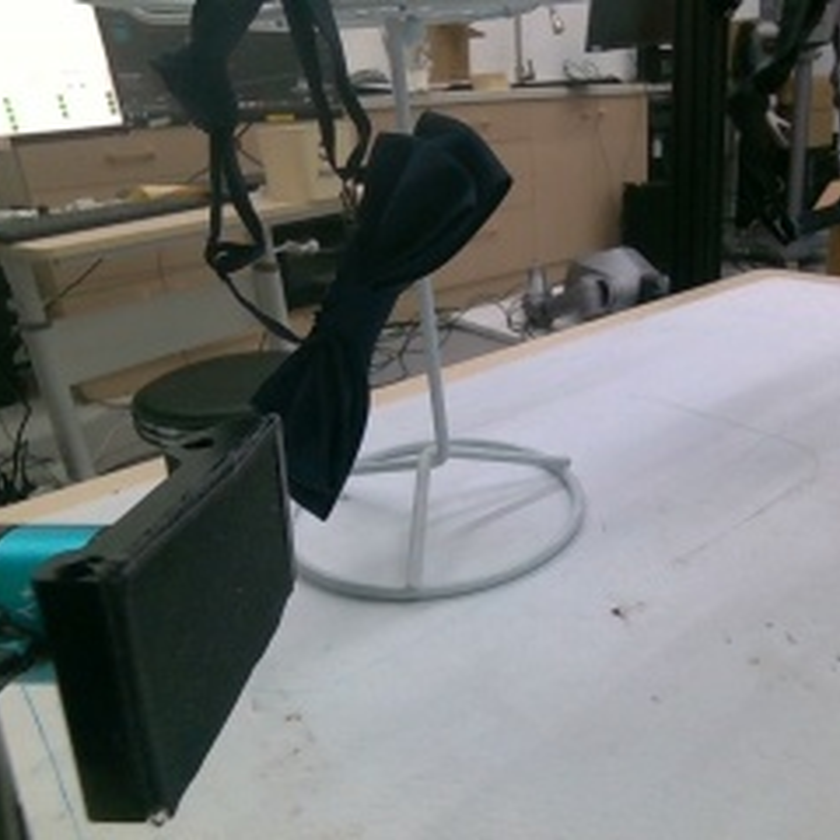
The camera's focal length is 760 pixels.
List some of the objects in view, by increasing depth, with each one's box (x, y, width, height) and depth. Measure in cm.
1. white wire stand: [294, 18, 290, 584], 34.5 cm
2. black stool: [130, 350, 160, 98], 111.9 cm
3. computer monitor: [94, 7, 214, 119], 178.1 cm
4. cardboard box: [427, 24, 56, 64], 290.1 cm
5. black computer tower: [623, 182, 53, 91], 324.6 cm

